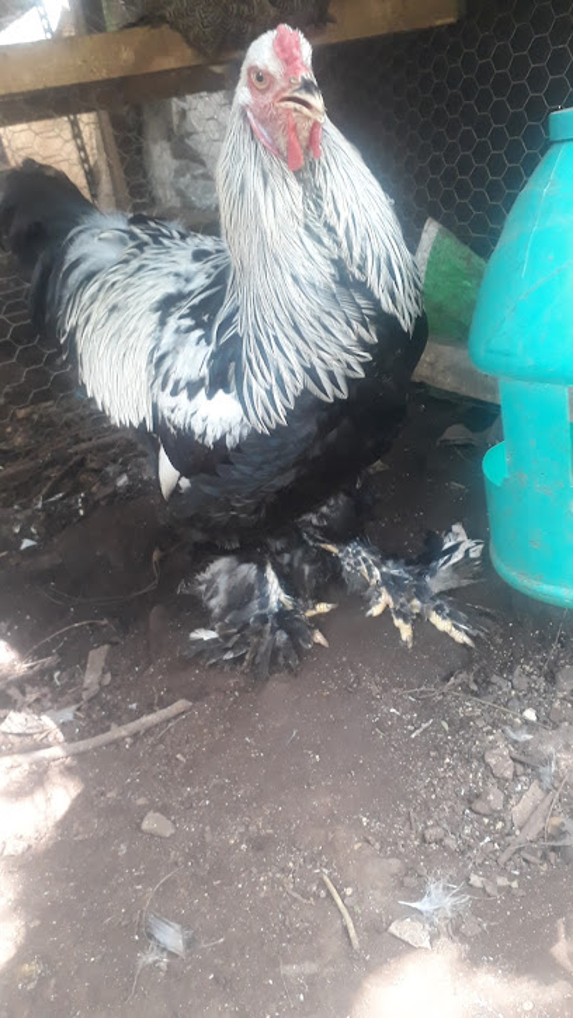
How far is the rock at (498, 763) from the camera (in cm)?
70.1
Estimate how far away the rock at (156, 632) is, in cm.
94.9
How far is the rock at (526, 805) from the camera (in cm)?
66.6
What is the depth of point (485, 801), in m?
0.672
